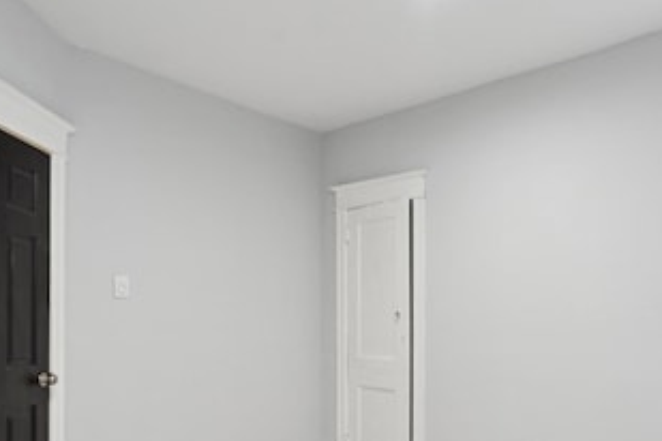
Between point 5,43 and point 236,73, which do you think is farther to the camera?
point 236,73

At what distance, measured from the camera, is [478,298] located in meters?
3.63

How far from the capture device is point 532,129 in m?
3.50

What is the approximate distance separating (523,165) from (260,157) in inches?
74.1

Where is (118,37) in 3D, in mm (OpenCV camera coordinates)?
(-1065, -910, 3466)

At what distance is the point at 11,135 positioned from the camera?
3.04 meters

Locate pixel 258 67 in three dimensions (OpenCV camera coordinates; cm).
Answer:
(-39, -85, 373)

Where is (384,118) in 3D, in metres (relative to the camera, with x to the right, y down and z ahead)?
(0.40, -0.70, 4.45)

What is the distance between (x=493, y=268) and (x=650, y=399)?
1169 mm

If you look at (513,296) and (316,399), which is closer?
(513,296)

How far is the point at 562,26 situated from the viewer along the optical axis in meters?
3.03

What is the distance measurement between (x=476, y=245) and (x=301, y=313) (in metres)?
1.55

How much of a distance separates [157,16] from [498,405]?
2.74 meters

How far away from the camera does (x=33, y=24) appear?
326 centimetres

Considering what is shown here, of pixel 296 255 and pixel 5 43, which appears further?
pixel 296 255

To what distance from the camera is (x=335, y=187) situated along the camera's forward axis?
472 cm

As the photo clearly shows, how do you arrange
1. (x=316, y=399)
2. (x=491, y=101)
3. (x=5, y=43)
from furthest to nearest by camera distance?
(x=316, y=399), (x=491, y=101), (x=5, y=43)

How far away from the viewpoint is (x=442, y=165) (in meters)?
3.98

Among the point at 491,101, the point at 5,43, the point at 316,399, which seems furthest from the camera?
the point at 316,399

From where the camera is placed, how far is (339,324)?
456 cm

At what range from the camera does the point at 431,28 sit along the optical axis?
3.15 meters

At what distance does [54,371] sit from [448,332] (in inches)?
88.2

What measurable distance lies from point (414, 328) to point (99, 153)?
2158 millimetres
